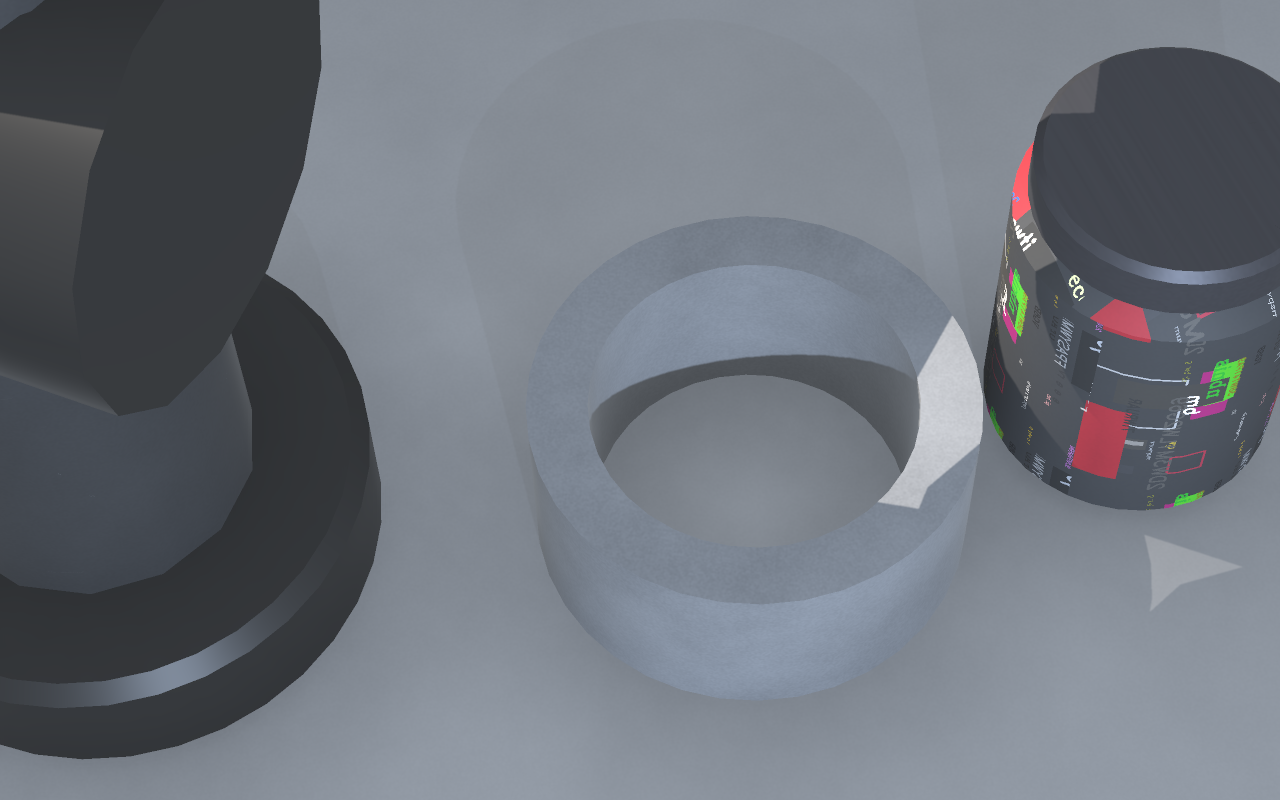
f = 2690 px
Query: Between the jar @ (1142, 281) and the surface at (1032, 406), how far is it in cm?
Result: 6.6
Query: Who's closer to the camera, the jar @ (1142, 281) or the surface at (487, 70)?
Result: jar @ (1142, 281)
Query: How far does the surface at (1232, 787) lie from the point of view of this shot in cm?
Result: 61.3
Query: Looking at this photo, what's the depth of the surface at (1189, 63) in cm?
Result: 59.8
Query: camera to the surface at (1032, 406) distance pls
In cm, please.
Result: 63.0
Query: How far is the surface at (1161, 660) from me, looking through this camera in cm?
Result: 63.0
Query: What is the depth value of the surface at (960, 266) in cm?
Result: 69.1
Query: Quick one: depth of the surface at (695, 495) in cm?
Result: 65.7
